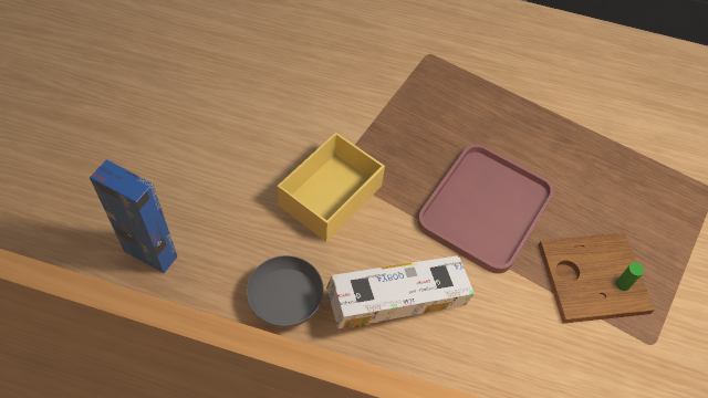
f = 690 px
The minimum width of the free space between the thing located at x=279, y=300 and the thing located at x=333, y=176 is 2 in.
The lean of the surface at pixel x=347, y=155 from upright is 1°.
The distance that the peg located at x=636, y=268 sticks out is 2 in.
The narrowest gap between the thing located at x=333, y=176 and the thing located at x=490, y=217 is 3 in.
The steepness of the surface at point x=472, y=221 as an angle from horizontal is 0°.
